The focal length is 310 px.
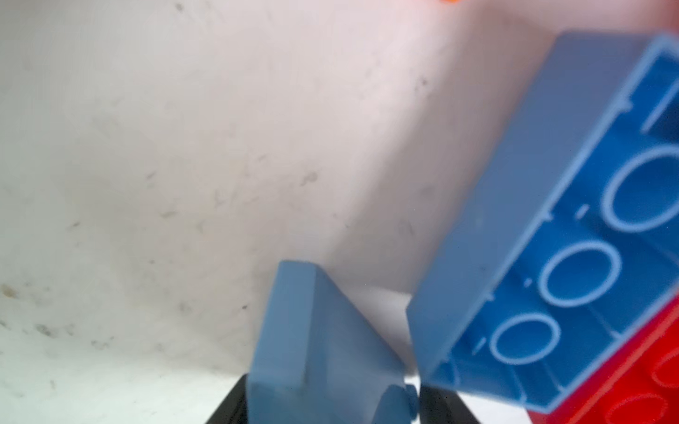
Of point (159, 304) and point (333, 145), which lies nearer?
point (333, 145)

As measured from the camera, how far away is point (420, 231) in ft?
0.25

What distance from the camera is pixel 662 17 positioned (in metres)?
0.05

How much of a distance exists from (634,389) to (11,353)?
171 mm

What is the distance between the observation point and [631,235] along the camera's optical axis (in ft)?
0.18

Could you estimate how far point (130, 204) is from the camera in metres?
0.07

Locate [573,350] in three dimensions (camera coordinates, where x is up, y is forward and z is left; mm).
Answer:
(-27, 65, -49)

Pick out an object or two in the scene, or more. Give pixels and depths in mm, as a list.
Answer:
- blue brick (578, 226): 53 mm
- red brick (657, 396): 70 mm
- scuffed white table (95, 129): 66 mm

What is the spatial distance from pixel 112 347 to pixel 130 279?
29 mm

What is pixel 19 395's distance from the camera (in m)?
0.11

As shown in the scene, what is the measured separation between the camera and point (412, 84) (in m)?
0.06

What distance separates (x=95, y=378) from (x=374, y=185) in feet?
0.36

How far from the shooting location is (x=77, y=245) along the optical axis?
0.261 ft

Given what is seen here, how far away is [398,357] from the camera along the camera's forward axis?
9.7 centimetres

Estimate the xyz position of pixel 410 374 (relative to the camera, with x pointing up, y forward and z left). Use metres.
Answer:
(-0.048, 0.100, -0.023)

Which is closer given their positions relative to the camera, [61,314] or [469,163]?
[469,163]

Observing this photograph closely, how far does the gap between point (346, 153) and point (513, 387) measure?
0.06m
